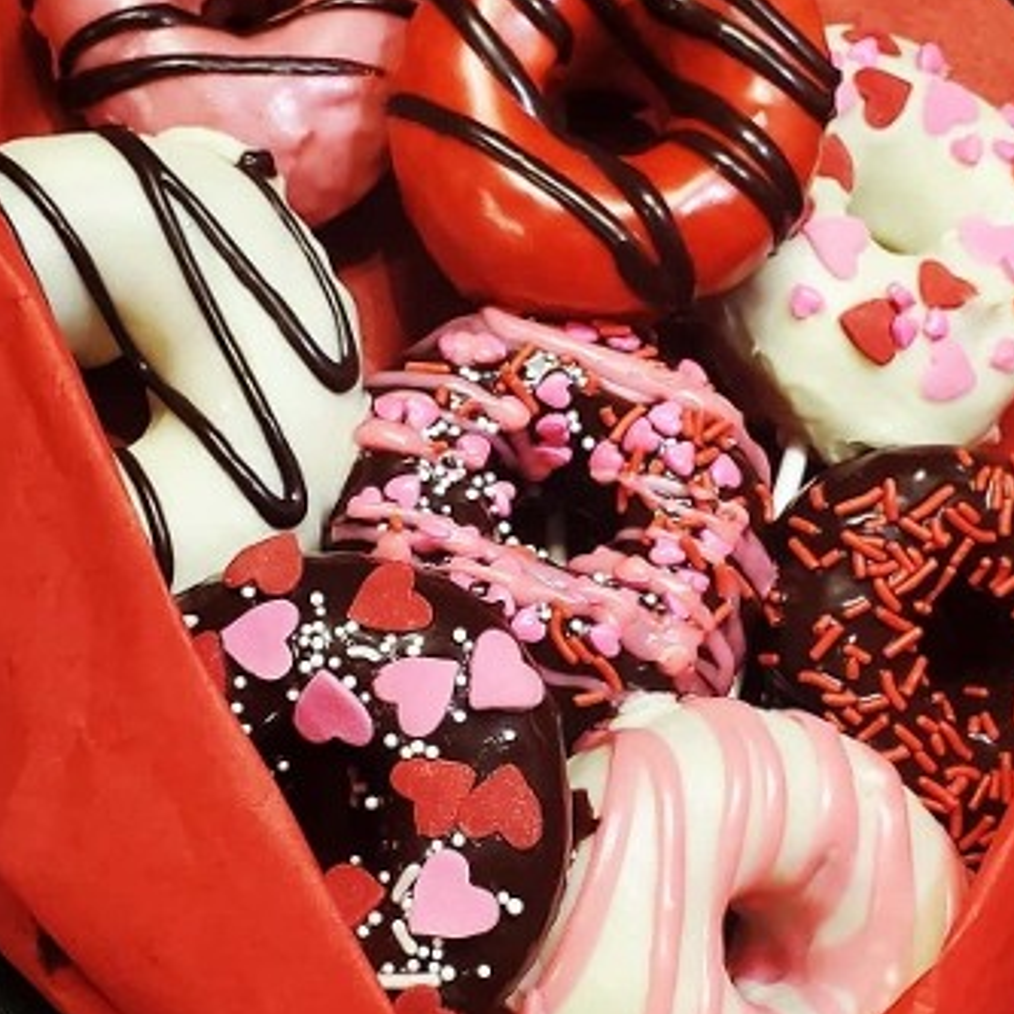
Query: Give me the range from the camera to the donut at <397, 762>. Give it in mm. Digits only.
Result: 443
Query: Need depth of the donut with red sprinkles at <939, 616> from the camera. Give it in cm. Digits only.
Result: 52.8
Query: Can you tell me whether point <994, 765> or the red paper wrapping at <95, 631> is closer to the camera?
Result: red paper wrapping at <95, 631>
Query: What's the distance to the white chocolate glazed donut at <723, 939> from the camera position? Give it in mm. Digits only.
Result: 480
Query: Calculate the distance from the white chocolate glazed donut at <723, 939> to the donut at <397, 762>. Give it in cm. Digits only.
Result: 6.5
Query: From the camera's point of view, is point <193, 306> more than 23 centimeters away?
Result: yes
